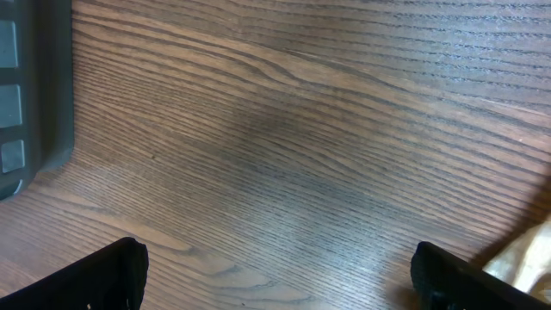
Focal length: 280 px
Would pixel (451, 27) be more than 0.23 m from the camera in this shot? No.
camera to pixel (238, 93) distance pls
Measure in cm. 18.2 cm.
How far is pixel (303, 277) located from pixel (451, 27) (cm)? 18.2 cm.
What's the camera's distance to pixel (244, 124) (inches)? 7.3 in.
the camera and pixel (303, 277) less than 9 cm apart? No.
